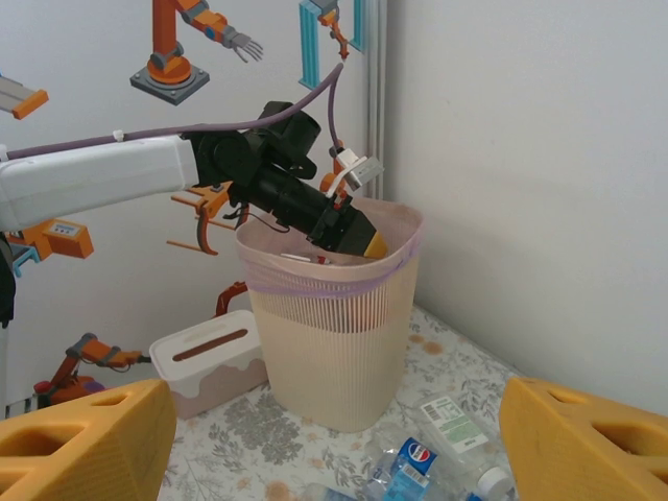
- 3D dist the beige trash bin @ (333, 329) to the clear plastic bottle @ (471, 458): 25.3 cm
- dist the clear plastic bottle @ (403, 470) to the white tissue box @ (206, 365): 33.9 cm
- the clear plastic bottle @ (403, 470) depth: 48.6 cm
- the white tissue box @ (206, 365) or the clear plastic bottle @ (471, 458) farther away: the white tissue box
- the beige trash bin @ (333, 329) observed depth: 53.0 cm
